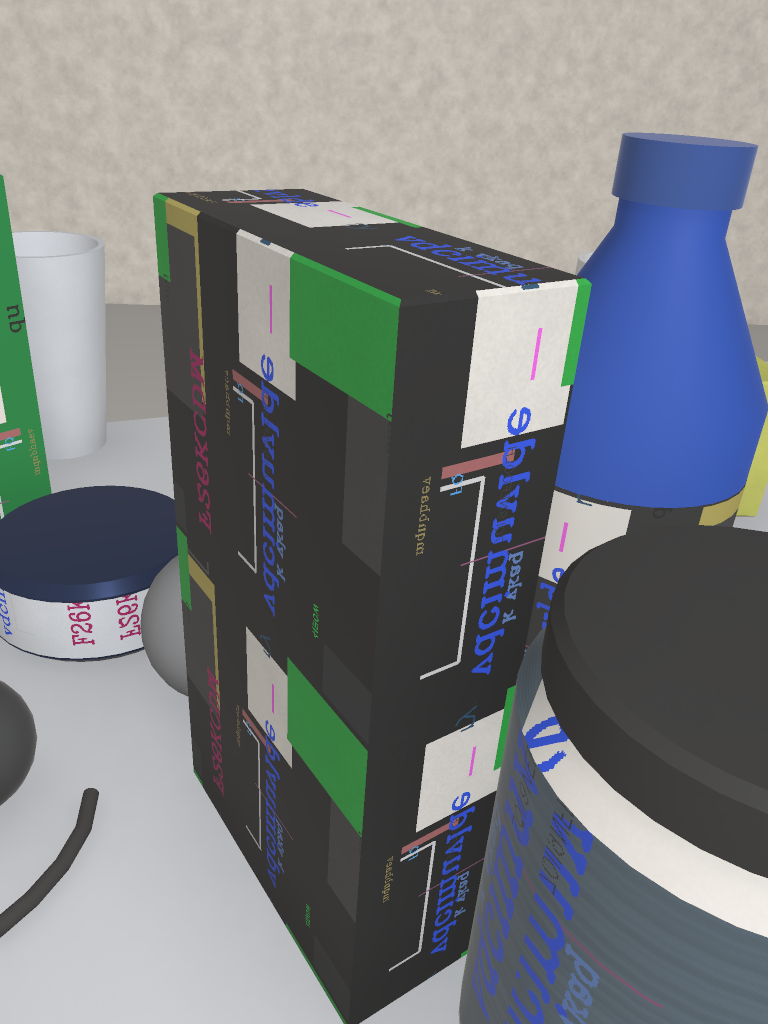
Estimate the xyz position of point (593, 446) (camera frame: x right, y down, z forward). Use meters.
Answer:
(0.050, -0.015, 0.194)

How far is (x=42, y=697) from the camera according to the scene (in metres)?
0.292

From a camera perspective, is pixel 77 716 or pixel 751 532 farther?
pixel 77 716

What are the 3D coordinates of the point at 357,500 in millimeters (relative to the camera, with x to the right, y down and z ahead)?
(-4, -2, 135)

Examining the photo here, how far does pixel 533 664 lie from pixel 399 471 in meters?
0.052

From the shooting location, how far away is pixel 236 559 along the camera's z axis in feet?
0.617

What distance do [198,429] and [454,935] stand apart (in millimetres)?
141

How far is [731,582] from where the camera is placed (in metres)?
0.152

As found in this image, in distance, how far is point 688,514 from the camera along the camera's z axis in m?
0.199

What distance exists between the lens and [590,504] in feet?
0.658

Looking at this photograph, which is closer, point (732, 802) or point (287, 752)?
point (732, 802)

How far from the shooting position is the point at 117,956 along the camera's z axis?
21.1cm

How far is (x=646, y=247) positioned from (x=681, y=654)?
102 millimetres

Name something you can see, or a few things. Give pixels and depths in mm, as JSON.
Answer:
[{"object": "can", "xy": [82, 570], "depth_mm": 301}]

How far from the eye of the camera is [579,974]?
136 millimetres

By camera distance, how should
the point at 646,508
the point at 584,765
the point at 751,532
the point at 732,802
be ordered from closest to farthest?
the point at 732,802
the point at 584,765
the point at 751,532
the point at 646,508

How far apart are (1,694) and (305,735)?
113 mm

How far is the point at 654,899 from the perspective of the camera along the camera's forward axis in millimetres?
119
